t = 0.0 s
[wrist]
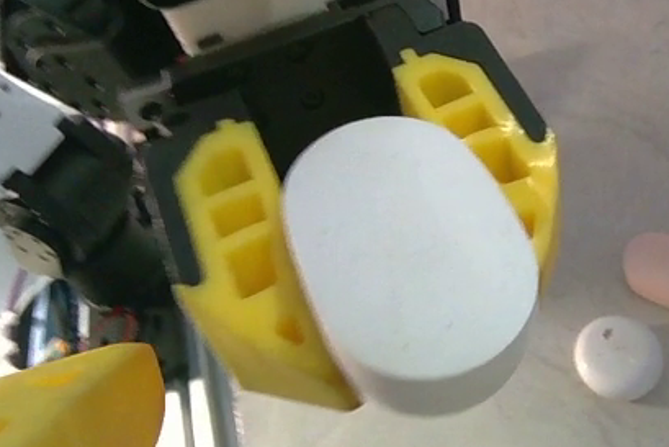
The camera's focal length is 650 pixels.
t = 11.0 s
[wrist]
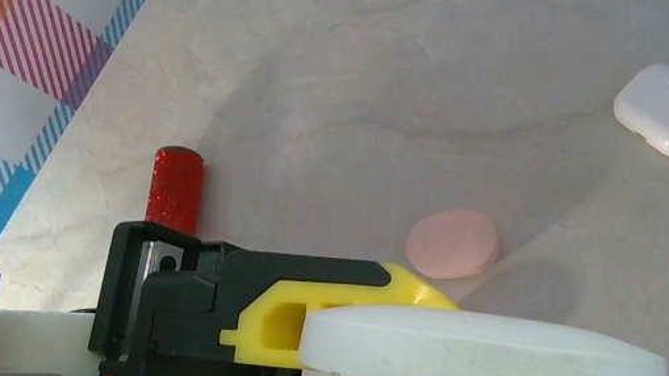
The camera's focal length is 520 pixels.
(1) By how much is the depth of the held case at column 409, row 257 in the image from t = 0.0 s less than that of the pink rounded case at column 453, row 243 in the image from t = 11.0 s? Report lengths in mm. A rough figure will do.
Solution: 214 mm.
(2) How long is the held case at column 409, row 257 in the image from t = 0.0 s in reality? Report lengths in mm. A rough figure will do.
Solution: 60 mm.
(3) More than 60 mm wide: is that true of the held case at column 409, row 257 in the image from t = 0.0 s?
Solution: No.
